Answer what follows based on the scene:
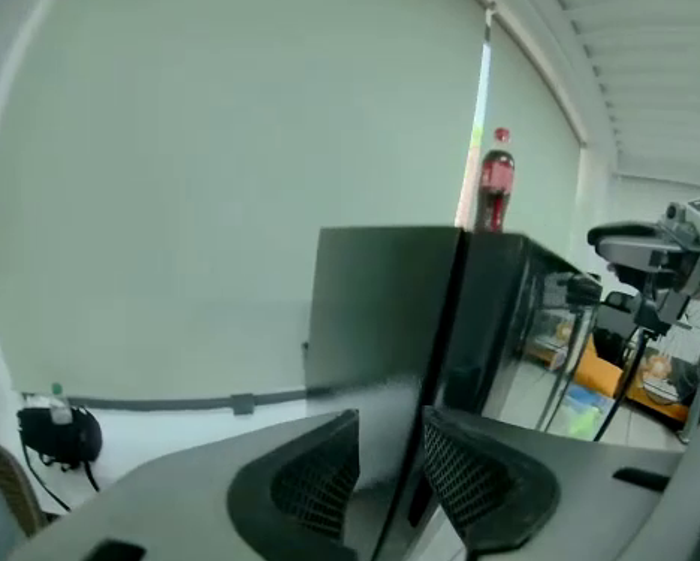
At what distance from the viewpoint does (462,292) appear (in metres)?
0.141

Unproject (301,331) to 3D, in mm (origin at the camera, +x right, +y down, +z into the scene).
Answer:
(-171, 175, 773)

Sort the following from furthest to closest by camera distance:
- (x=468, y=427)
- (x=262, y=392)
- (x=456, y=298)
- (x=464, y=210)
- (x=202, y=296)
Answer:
(x=464, y=210) → (x=262, y=392) → (x=202, y=296) → (x=456, y=298) → (x=468, y=427)

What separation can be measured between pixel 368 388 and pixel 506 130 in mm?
495

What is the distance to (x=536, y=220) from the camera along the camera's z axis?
4.000ft

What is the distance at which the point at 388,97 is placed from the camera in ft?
2.191

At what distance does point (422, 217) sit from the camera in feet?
2.786

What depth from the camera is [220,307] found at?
642 millimetres

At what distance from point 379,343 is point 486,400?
123 mm

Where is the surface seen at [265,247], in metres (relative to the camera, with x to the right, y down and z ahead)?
(-0.248, -0.097, 0.655)

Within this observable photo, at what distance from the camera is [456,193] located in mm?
892

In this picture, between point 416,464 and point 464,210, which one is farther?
point 464,210

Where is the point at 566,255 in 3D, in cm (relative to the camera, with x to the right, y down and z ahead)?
(209.8, -29.8, 163.4)

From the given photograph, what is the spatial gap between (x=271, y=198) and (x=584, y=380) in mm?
2195

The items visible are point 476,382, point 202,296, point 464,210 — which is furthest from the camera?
point 464,210

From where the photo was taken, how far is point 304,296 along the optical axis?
0.747 m

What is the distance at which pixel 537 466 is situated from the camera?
0.118 feet

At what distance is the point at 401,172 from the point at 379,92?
0.964 ft

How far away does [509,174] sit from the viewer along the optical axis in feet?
1.042

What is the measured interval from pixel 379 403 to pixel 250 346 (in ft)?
2.038

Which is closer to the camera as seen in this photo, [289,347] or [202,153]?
[202,153]

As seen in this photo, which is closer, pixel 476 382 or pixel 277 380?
pixel 476 382

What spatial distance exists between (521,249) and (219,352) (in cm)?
80.4
